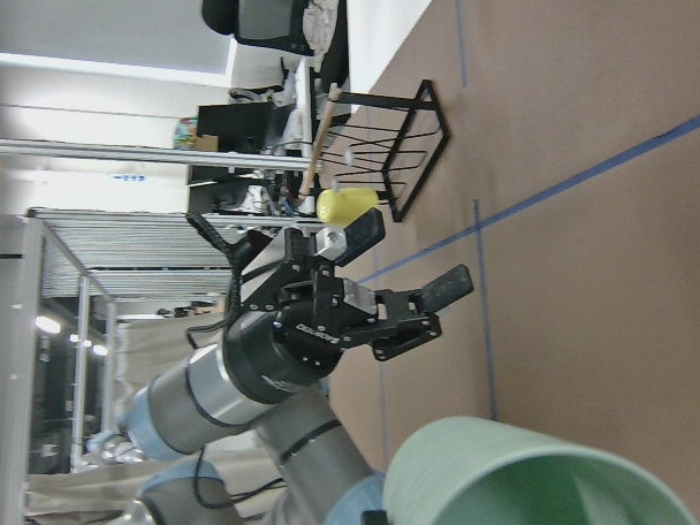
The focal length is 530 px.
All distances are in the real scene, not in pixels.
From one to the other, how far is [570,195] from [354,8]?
1298 millimetres

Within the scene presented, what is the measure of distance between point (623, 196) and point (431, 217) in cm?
39.9

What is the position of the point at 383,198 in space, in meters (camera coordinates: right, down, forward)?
(0.066, -0.124, 1.031)

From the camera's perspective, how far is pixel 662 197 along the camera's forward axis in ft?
1.473

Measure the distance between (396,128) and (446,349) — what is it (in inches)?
17.07

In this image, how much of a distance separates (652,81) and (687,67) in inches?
1.38

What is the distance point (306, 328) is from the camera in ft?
1.258

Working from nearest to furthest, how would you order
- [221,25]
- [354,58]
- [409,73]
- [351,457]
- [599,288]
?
[351,457] → [599,288] → [409,73] → [354,58] → [221,25]

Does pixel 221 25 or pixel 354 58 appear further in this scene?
pixel 221 25

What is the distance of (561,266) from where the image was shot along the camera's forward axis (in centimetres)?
57.0

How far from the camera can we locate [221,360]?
405 millimetres

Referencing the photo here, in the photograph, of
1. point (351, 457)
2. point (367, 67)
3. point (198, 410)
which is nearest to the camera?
point (198, 410)

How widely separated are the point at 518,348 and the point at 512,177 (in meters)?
0.208

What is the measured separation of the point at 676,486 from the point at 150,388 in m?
0.446

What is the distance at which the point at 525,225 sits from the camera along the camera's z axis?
629 millimetres

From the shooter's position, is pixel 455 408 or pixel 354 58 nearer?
pixel 455 408

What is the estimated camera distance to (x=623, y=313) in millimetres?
490

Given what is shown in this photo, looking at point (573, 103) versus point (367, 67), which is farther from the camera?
point (367, 67)

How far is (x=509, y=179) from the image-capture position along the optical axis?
2.161ft

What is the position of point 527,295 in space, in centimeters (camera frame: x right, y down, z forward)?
(20.9, 3.9, 62.8)

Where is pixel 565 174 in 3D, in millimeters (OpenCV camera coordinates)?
(228, -93, 563)

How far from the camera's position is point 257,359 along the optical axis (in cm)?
38.7

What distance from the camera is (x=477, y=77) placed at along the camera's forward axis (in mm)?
731
